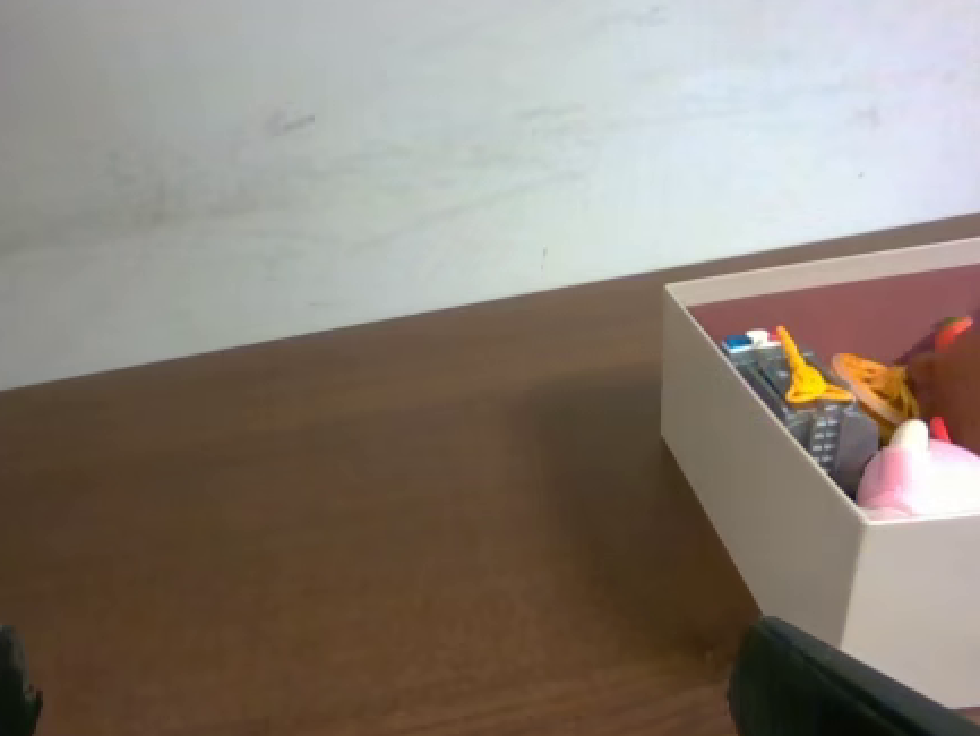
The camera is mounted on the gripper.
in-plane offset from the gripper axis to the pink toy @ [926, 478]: 207 mm to the right, then 78 mm down
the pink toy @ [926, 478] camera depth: 279 mm
